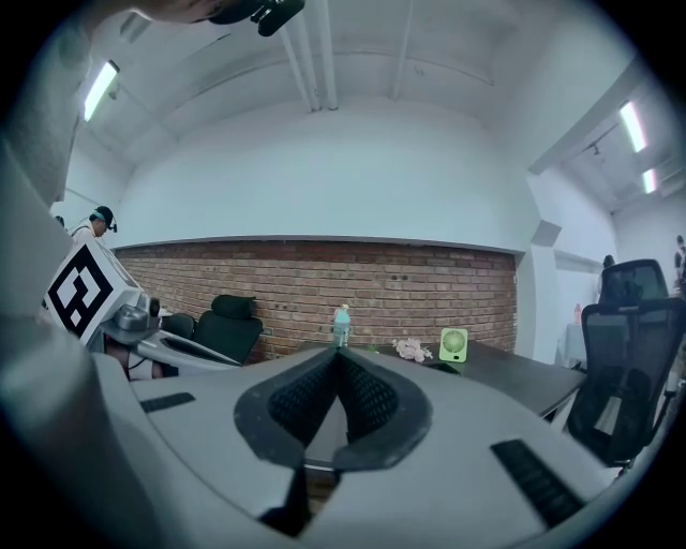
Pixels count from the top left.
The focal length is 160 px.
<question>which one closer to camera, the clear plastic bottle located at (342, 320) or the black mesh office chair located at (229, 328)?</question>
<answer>clear plastic bottle</answer>
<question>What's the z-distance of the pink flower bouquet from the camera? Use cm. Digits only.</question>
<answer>72.9</answer>
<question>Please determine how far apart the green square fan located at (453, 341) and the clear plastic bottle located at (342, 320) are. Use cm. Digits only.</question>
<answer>57.8</answer>
